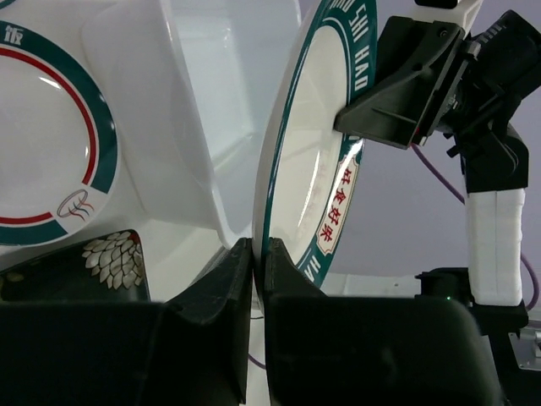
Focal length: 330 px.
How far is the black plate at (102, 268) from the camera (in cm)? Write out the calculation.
Actual size ≈ 14.9 cm
Edge pixels: (14, 266), (144, 266)
Size in the image = 144 − 14 = 130 px
Depth = focal length × actual size ÷ size in the image = 330 × 14.9 ÷ 130 = 37.8 cm
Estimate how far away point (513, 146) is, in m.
0.332
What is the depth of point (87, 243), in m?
0.357
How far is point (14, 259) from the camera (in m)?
0.309
